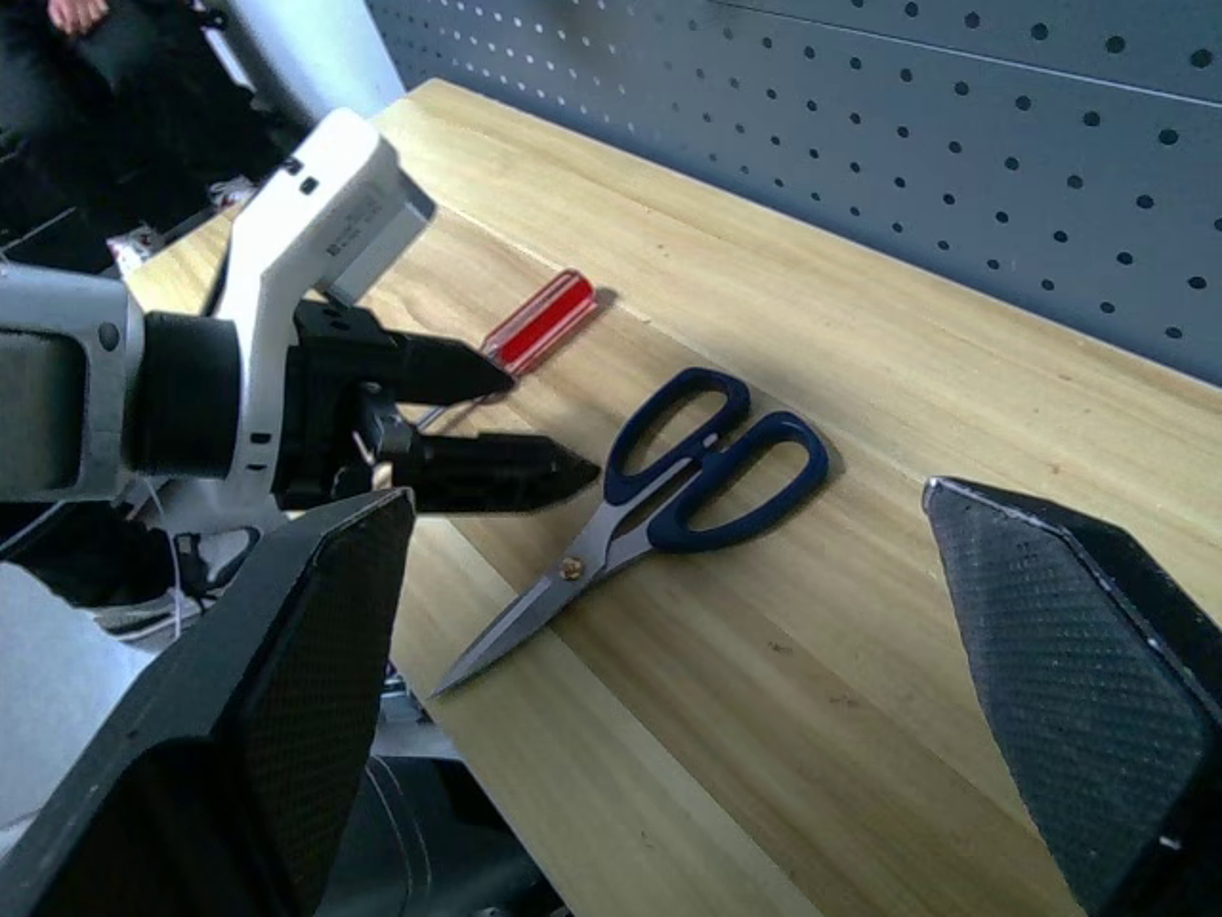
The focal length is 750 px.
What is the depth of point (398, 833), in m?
0.33
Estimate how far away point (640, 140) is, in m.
0.50
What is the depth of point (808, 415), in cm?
31.8
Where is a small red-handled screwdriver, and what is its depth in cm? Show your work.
Position in the image: (537, 318)
Edge pixels: (525, 305), (558, 344)
Size in the image = sqrt((558 - 525)^2 + (344 - 305)^2) = 51 px
Real size: about 2.6 cm
Depth = focal length * real size / size in the image = 750 * 2.6 / 51 = 38.2 cm
